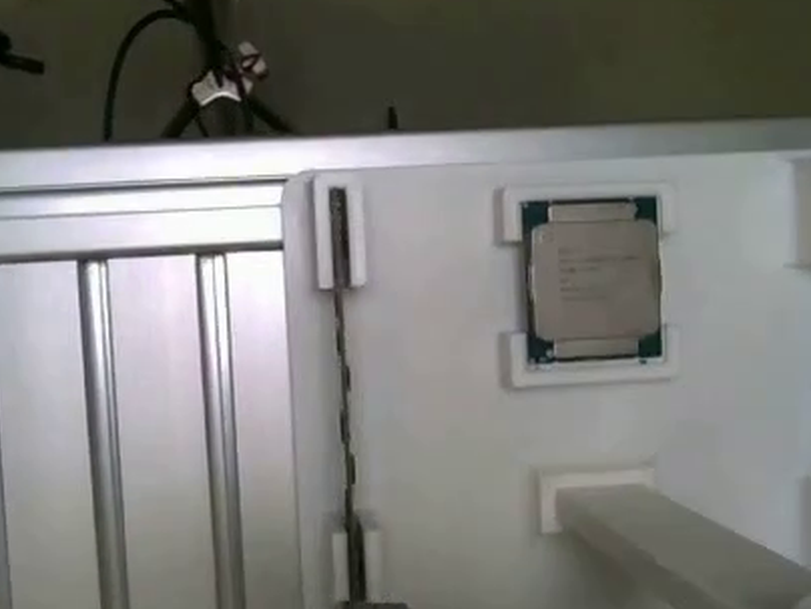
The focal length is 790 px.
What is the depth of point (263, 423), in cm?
26.9
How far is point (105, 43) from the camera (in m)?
1.122
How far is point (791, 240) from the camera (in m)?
0.265
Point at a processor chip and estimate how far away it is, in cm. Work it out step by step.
Position in the image: (591, 248)
Edge pixels: (589, 201), (596, 358)
Size in pixels = sqrt((596 - 589)**2 + (358 - 201)**2) = 157 px
Real size ~ 5.0 cm
Depth = focal length * real size / size in pixels = 790 * 5.0 / 157 = 25.2 cm
